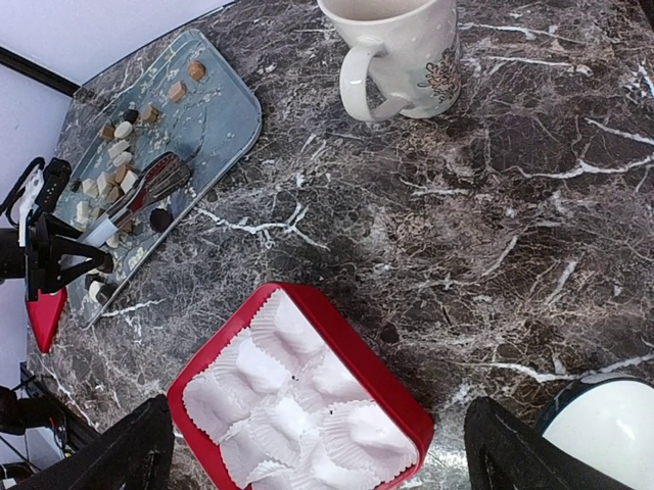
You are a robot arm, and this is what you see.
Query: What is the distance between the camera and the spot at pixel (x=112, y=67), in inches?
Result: approx. 23.9 in
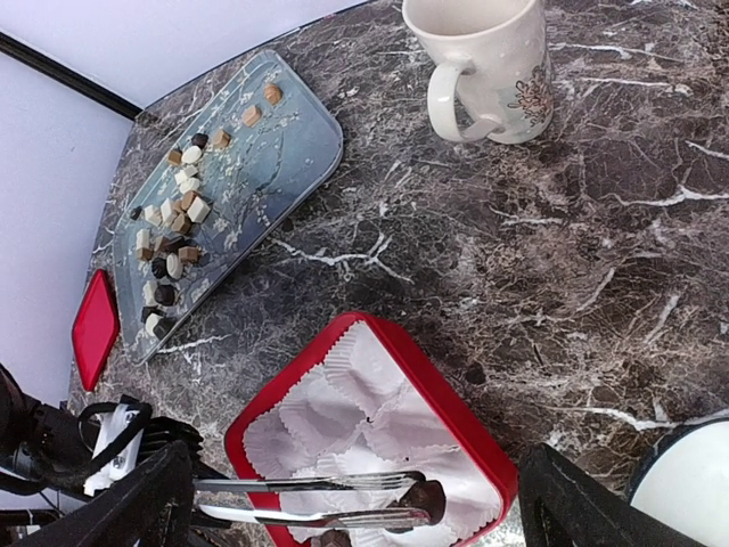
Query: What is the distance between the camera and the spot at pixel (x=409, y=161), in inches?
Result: approx. 13.9 in
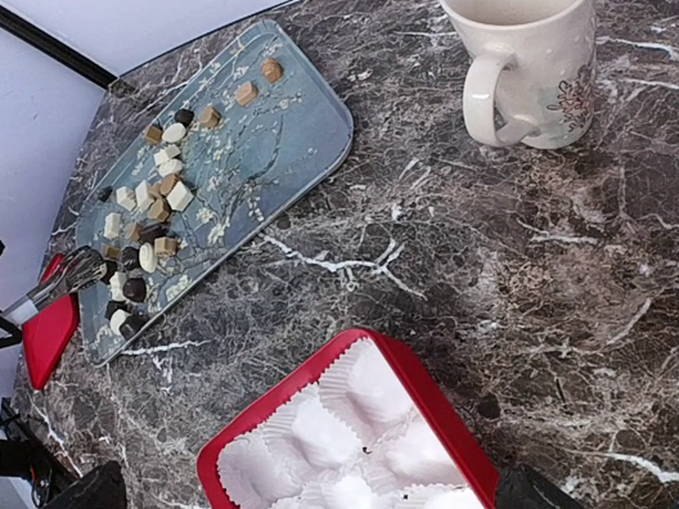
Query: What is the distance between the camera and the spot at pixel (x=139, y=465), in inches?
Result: approx. 16.4 in
